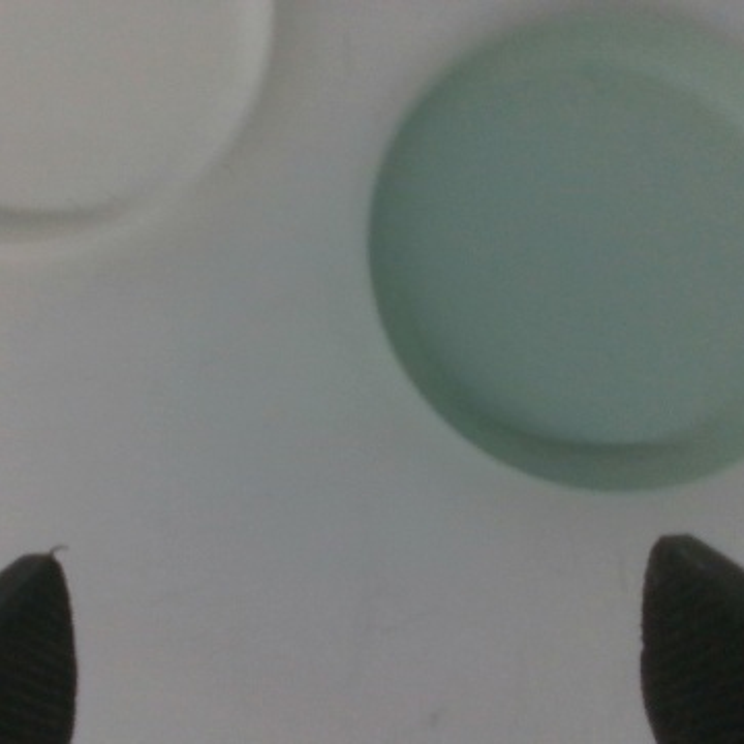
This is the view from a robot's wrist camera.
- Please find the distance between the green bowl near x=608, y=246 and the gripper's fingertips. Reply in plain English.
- 0.282 meters away.
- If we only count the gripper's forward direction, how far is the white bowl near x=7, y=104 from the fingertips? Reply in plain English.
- I'd say 0.267 meters.
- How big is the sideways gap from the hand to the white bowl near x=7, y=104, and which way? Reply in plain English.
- For the white bowl near x=7, y=104: 0.125 meters to the left.
